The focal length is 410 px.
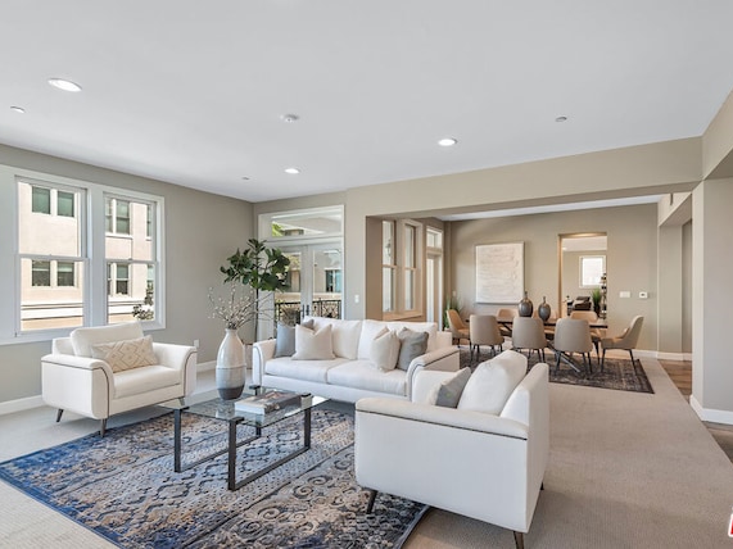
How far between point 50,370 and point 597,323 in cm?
697

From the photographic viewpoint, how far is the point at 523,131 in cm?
377

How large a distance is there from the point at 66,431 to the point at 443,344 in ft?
11.9

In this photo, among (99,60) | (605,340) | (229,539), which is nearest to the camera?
(229,539)

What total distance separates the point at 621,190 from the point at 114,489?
5076 millimetres

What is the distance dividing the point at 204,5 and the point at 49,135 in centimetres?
293

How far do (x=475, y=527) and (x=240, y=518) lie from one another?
50.6 inches

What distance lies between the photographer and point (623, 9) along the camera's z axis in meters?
2.09

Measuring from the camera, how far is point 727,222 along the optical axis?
3.77m

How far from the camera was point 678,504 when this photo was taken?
2379 mm

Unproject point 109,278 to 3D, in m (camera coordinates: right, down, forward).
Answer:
(-3.21, 0.06, 5.28)

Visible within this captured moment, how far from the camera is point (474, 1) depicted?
6.75 feet

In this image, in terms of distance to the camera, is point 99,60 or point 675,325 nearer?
point 99,60

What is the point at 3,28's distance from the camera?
2.37 m

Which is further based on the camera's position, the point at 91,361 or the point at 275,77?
the point at 91,361

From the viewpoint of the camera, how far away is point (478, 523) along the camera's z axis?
222cm

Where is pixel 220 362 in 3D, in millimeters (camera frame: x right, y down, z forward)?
(-1161, 700, 3324)

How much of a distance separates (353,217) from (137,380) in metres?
3.47

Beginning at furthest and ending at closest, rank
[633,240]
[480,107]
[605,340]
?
[633,240] → [605,340] → [480,107]

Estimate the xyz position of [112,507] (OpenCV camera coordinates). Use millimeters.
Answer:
(-1478, 1358, 2456)

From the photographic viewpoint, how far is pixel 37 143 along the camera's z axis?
4.29 m

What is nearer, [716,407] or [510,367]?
[510,367]

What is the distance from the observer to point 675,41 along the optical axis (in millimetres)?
2348
